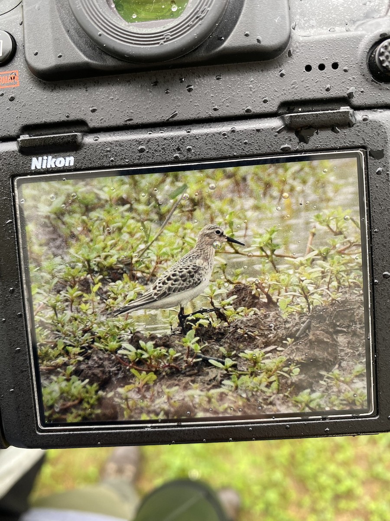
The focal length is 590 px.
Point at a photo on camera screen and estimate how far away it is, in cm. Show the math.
Pixel: (199, 291)
Endpoints: (25, 297), (366, 286)
Size in pixels = √((366 - 25)² + (297 - 286)²) = 341 px
Actual size ≈ 6.5 cm
Depth = focal length × actual size / size in pixels = 590 × 6.5 / 341 = 11.2 cm
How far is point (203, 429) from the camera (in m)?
0.115
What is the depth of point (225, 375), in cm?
11.3
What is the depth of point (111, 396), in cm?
11.5
